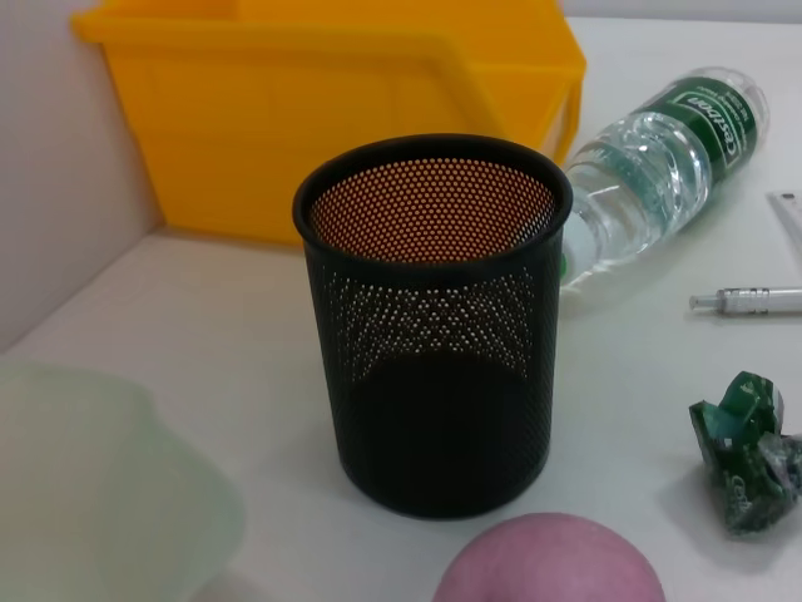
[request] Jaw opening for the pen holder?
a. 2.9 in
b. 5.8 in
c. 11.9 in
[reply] a. 2.9 in
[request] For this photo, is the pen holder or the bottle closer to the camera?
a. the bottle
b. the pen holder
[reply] b. the pen holder
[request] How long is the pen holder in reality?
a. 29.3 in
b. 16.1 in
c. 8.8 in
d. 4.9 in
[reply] d. 4.9 in
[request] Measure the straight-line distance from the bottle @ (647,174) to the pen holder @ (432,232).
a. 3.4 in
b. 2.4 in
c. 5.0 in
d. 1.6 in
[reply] c. 5.0 in
